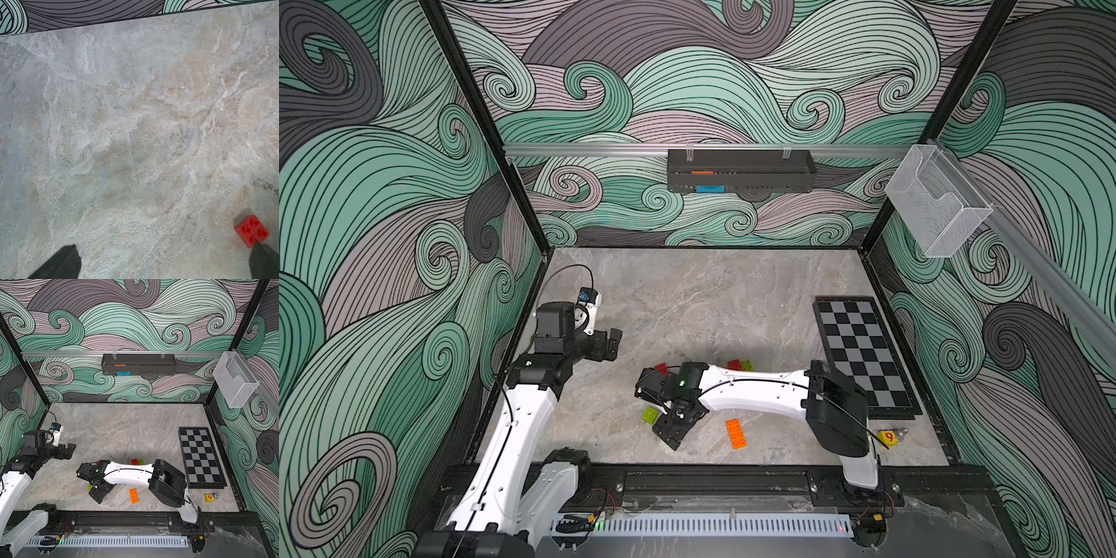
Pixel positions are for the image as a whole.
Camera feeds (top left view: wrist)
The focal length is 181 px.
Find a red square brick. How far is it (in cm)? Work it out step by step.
Pixel: (251, 231)
Endpoints: (241, 239), (261, 223)
Span in pixels = sqrt((261 - 241)**2 + (239 - 223)**2) = 26 px
Actual span ~ 3.6 cm
Depth = focal length * actual span / span in pixels = 181 * 3.6 / 26 = 25.1 cm
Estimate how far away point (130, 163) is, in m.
0.316
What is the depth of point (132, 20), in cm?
44.6
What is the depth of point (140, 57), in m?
0.403
